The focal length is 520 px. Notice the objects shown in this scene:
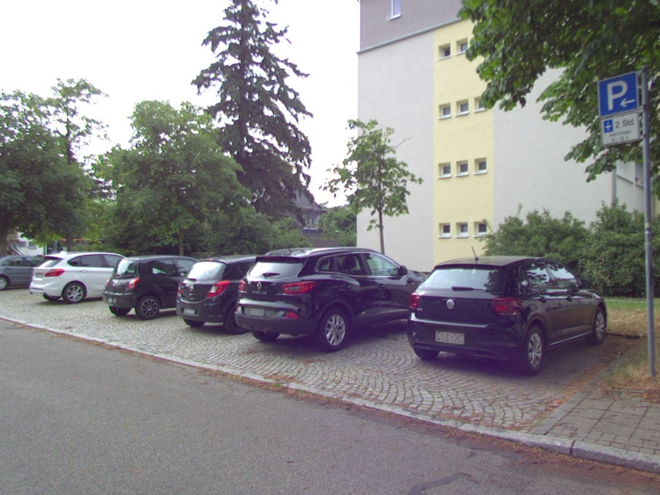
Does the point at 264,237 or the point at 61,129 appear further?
the point at 61,129

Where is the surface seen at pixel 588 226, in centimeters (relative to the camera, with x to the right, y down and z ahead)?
(1005, -80, 2013)

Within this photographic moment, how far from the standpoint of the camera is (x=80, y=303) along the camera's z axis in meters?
16.0

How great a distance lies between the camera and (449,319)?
670cm

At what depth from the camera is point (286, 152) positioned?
46.0m

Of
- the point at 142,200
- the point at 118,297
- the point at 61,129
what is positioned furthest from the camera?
the point at 61,129

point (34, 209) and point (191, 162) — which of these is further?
point (34, 209)

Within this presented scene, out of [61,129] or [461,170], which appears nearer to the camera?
[461,170]

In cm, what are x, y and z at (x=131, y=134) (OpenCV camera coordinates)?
(-810, -449, 2107)

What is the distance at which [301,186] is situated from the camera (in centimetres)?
4561

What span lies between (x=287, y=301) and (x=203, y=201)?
13.1 m

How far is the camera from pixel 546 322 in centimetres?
654

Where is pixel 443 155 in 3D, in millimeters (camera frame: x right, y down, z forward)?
(5378, -4222, 24374)

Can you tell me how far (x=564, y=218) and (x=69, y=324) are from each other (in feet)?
58.9

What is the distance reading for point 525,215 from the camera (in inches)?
858

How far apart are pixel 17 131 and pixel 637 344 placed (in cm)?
2709

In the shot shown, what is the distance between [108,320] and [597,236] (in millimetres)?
15970

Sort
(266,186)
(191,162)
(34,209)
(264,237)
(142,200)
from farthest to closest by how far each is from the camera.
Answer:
(266,186), (264,237), (34,209), (191,162), (142,200)

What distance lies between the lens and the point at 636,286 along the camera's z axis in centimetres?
1628

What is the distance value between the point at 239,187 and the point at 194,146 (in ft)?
7.90

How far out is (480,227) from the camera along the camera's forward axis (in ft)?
77.2

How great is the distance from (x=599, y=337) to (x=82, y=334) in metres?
9.38

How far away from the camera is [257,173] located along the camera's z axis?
152ft
